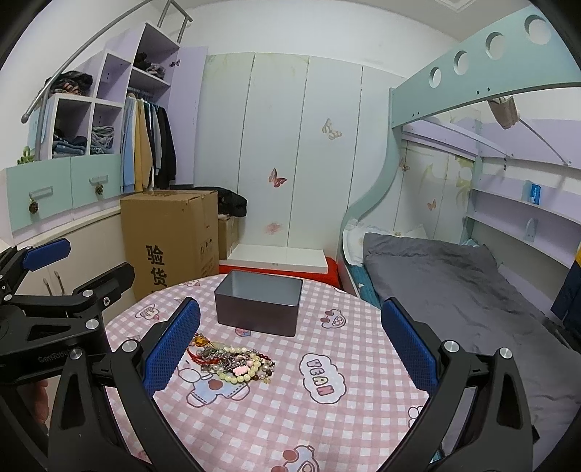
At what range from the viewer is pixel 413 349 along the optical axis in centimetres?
7.1

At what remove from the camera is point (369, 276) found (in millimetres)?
1161

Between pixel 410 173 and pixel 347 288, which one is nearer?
pixel 347 288

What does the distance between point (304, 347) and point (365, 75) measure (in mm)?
1686

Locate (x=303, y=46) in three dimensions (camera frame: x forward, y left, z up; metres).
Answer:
(1.190, -0.093, 1.374)

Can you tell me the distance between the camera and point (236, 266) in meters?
1.348

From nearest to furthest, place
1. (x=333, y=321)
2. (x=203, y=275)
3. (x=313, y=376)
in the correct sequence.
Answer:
(x=313, y=376) → (x=333, y=321) → (x=203, y=275)

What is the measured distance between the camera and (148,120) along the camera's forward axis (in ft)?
3.354

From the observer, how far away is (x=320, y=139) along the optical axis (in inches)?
55.23

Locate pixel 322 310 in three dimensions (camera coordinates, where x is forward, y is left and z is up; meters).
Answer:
(0.431, -0.065, -0.150)

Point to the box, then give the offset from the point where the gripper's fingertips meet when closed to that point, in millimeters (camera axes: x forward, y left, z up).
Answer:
(259, 307), offset (211, 50, -76)

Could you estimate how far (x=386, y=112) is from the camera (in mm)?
1309

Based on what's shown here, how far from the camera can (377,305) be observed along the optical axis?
2.948ft

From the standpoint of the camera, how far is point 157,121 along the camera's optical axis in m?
1.102

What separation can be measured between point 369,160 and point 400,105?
18.11 inches

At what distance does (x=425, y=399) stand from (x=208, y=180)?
1.636 metres

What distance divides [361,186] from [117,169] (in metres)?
1.534

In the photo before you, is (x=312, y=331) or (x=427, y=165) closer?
(x=312, y=331)
